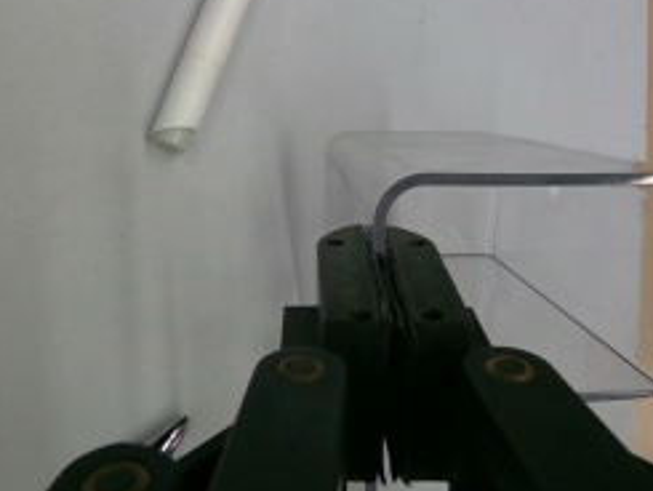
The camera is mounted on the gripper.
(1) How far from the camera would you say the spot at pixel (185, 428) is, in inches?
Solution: 7.3
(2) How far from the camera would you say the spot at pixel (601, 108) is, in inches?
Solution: 12.2
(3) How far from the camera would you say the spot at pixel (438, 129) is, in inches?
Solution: 9.7
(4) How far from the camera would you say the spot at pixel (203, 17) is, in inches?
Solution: 7.2
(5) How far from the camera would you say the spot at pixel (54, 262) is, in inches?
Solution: 6.5
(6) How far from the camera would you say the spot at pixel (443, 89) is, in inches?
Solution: 9.7
